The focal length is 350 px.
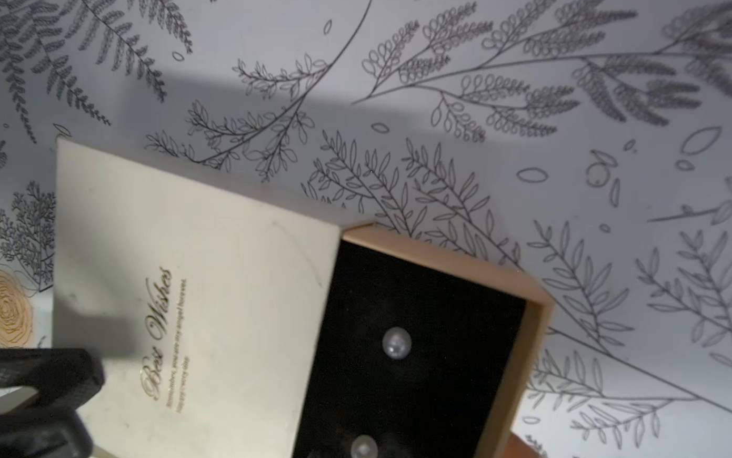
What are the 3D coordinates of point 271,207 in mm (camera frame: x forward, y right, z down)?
(90, -24, -5)

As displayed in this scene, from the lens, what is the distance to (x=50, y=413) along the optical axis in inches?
3.14

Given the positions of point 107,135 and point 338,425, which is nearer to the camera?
point 338,425

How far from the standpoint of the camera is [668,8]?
0.311 ft

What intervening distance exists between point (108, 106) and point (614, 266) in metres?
0.186

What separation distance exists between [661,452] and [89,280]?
0.591ft

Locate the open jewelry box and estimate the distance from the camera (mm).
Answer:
(198, 284), 97 mm

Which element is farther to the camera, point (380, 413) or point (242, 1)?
point (242, 1)

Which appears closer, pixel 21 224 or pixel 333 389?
pixel 333 389

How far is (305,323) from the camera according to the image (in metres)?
0.089

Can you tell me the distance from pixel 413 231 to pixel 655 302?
70mm

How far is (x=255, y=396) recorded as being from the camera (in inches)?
3.74

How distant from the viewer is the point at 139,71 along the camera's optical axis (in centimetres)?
13.8

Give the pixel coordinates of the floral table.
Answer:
[559, 83]

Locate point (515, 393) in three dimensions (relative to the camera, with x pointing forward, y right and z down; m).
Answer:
(0.079, 0.034, 0.035)

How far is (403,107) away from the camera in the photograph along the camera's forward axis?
0.372 ft

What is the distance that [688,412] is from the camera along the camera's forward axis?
0.325ft

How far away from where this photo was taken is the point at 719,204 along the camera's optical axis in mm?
95

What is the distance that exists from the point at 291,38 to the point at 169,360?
10.2 centimetres

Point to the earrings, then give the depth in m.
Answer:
(397, 342), 0.090 m
